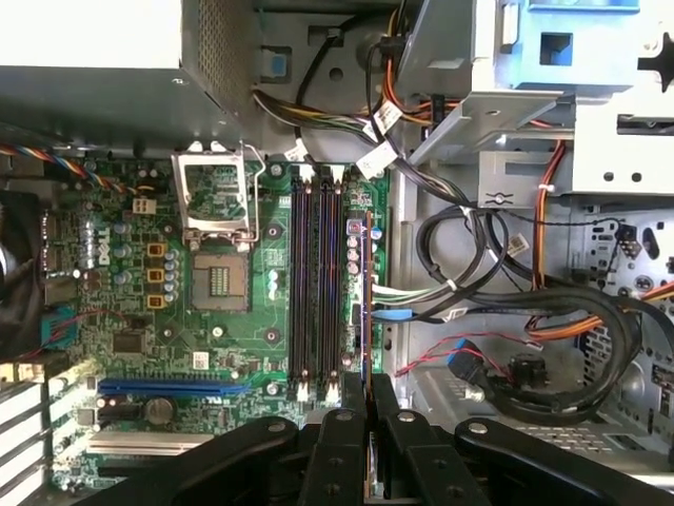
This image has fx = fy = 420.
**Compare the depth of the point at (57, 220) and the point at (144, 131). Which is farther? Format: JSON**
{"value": "point at (57, 220)"}

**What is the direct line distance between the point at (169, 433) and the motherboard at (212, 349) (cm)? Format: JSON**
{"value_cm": 7.0}

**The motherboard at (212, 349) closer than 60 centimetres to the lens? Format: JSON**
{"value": true}

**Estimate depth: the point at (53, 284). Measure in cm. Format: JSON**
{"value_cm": 27.9}

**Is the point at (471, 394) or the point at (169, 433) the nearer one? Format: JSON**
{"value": "point at (471, 394)"}

